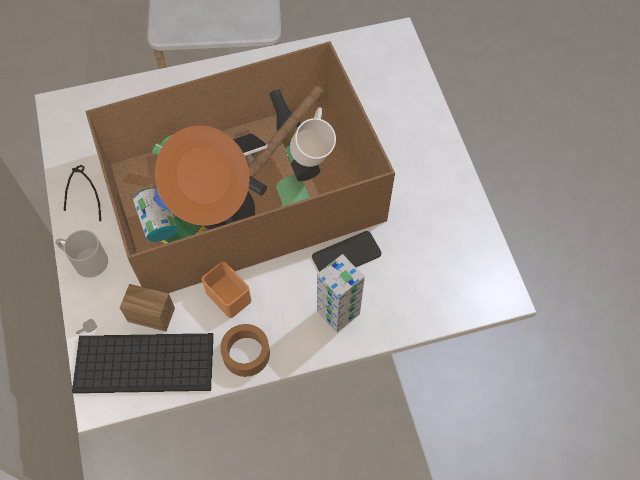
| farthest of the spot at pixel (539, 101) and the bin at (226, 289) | the spot at pixel (539, 101) |
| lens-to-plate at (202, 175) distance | 1.72 m |
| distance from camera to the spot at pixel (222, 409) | 2.44 m |
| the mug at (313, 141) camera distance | 1.81 m |
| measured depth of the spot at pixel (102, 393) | 1.70 m |
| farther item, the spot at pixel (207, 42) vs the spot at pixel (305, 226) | the spot at pixel (207, 42) |
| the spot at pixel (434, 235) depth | 1.88 m |
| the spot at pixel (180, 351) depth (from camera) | 1.73 m |
